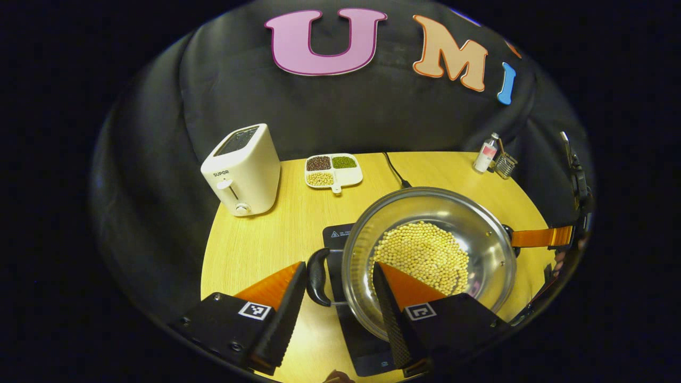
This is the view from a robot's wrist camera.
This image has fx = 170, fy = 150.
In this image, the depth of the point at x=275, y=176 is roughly thirty-seven centimetres.
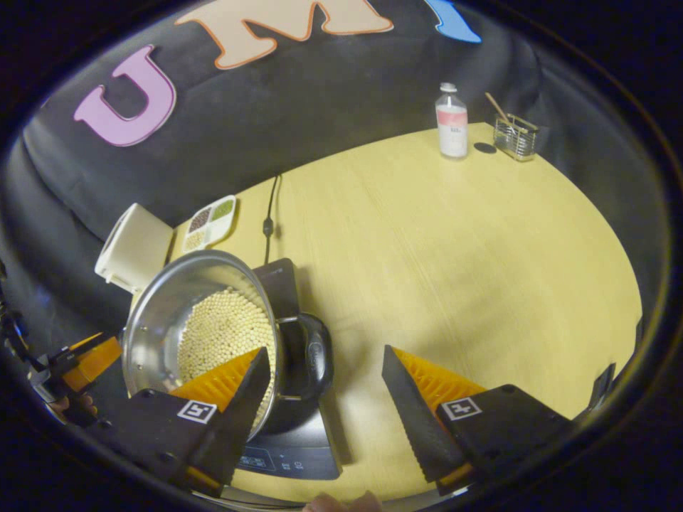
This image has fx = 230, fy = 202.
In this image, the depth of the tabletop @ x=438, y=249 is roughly thirty-one centimetres.
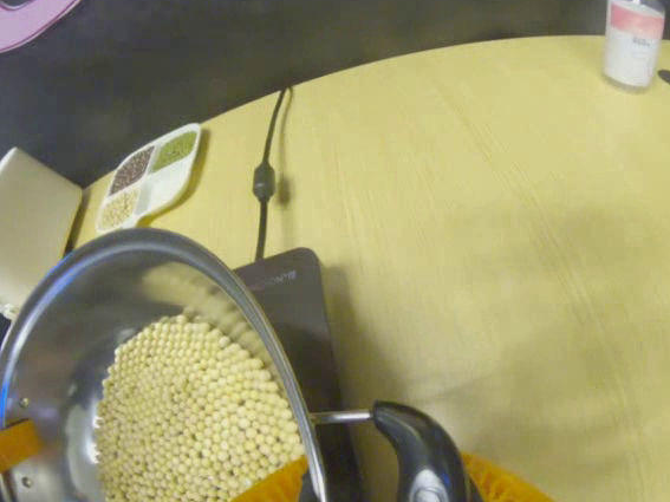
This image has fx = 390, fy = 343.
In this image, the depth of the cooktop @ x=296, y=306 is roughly twenty-one centimetres.
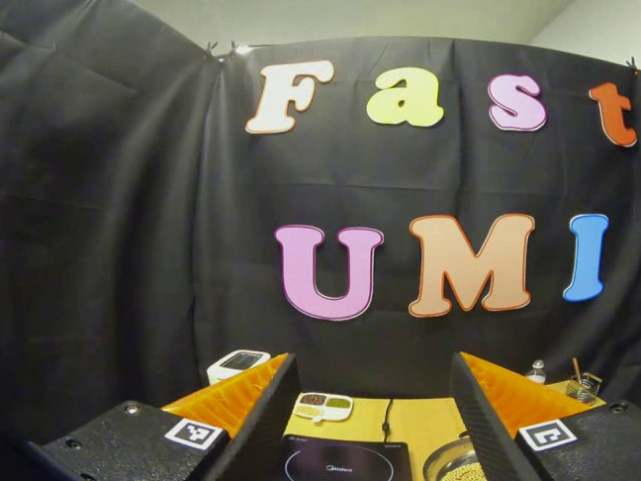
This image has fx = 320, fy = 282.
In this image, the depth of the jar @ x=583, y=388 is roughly fifty-four centimetres.
